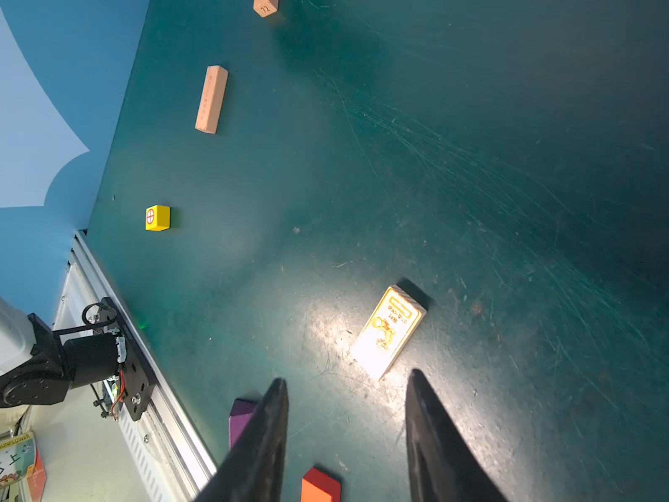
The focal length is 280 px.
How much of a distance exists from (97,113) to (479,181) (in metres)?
0.67

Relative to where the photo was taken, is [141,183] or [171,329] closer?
[171,329]

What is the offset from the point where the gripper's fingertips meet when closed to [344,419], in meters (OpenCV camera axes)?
(0.010, 0.085, 0.144)

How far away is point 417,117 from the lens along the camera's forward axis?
0.21 m

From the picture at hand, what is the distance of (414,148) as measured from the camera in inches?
8.45

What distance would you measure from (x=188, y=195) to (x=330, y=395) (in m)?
0.30

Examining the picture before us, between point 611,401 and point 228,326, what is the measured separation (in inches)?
12.50

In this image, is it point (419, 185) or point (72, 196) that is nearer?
point (419, 185)

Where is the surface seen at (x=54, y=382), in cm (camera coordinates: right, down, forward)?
(-34.4, 15.0, 35.6)

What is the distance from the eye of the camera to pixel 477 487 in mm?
59

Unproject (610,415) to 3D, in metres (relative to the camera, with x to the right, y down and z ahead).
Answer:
(0.146, 0.081, 0.156)

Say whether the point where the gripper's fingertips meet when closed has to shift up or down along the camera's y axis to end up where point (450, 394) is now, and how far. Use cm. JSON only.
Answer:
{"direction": "down", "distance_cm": 4.7}

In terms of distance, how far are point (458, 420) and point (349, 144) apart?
21.3 cm

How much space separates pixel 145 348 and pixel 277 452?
43.6cm

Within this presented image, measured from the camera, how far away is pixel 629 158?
0.15 m

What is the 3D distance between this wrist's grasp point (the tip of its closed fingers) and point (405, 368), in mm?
135

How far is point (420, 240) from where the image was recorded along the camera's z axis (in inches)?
8.33

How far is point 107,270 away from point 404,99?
1.888 feet

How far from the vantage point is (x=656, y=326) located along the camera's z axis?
0.15m

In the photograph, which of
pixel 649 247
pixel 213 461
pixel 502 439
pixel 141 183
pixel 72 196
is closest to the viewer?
pixel 649 247

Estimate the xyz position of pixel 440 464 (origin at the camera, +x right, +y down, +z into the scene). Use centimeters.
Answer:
(2.4, 4.5, 6.7)

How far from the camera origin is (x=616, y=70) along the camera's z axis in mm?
153

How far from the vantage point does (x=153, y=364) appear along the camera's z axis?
16.10 inches

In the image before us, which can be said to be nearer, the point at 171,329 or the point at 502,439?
the point at 502,439

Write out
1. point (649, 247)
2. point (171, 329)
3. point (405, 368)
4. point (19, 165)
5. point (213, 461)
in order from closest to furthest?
1. point (649, 247)
2. point (405, 368)
3. point (213, 461)
4. point (171, 329)
5. point (19, 165)

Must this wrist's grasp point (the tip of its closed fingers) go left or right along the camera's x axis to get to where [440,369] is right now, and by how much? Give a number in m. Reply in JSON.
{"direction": "right", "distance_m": 0.075}

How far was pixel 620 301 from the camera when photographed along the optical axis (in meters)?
0.15
